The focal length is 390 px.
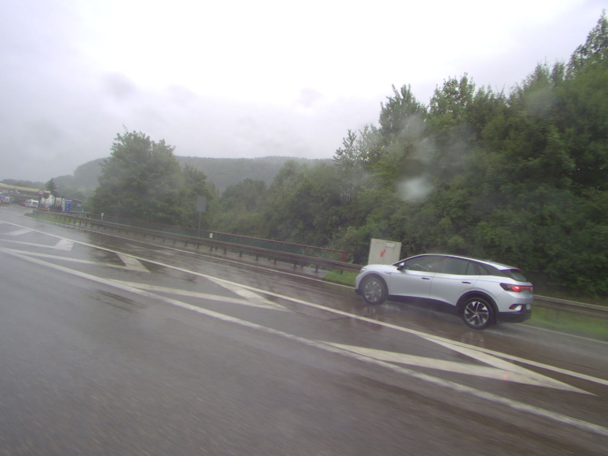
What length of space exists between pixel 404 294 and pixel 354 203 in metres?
48.2

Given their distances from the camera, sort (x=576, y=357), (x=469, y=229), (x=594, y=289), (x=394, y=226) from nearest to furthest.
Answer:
(x=576, y=357) → (x=594, y=289) → (x=469, y=229) → (x=394, y=226)

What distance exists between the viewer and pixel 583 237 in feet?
44.9

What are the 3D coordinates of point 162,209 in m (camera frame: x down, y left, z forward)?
(-1.66, 13.26, 37.17)

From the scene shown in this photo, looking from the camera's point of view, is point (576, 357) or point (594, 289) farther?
point (594, 289)

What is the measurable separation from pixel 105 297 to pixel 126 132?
1378 inches

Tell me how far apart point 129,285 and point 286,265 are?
1082 cm

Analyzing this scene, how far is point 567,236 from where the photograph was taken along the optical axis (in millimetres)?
14474

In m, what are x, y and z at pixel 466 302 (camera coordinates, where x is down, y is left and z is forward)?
(1.68, -3.80, 8.81)

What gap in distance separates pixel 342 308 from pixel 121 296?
15.9 feet

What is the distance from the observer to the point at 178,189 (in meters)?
39.1

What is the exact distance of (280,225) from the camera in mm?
68603

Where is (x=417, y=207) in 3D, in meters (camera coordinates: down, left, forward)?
(-1.00, -5.82, 19.56)

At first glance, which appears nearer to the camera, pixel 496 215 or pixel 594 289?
pixel 594 289

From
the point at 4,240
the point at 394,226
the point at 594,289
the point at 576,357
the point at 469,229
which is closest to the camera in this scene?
the point at 576,357

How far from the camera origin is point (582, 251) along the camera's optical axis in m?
13.9

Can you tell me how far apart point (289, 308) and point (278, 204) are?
5866 cm

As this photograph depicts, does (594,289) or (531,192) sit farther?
(531,192)

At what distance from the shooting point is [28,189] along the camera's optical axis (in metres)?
47.0

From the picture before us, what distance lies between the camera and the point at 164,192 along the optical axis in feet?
122

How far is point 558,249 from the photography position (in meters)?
14.2

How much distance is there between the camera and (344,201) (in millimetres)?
61557

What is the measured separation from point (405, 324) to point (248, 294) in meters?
3.87
